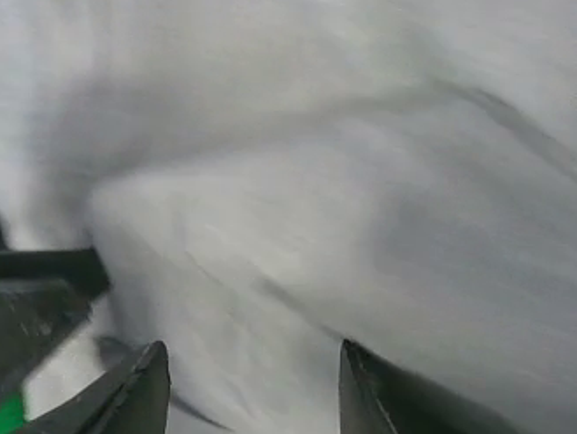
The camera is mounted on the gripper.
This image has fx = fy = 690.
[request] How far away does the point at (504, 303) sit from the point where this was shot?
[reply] 128 millimeters
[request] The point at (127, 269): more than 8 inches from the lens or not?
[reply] Yes
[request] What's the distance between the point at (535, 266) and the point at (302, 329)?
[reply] 62 millimeters
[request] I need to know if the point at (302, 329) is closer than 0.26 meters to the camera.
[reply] Yes
